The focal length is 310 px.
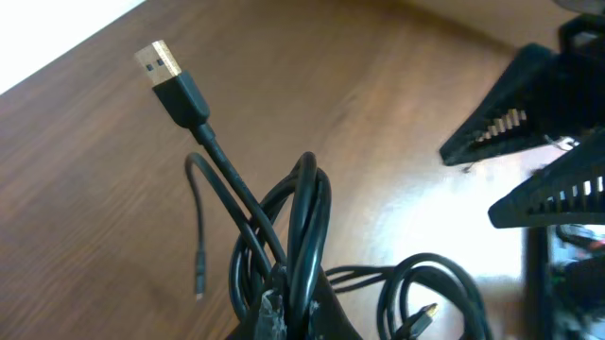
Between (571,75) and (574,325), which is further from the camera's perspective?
(574,325)

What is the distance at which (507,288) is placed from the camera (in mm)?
390

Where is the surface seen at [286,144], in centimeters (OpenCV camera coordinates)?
(-2.3, -3.9, 44.5)

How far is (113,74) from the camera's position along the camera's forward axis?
456mm

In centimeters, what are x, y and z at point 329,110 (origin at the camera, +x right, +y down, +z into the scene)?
(4.2, -9.6, 49.2)

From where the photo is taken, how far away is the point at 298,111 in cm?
48.0

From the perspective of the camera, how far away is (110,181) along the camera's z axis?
0.37 meters

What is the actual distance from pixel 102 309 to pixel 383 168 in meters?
0.38

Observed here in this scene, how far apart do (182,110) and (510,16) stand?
0.82 metres

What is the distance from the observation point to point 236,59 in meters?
0.52

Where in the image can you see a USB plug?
(172, 79)

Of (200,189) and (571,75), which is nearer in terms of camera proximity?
(571,75)

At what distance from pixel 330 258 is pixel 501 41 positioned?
675 millimetres

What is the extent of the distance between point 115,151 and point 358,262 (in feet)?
1.11

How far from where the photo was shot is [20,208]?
0.34 m

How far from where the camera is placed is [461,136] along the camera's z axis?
187 mm

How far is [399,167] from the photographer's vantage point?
458 mm

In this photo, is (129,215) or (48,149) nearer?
(129,215)
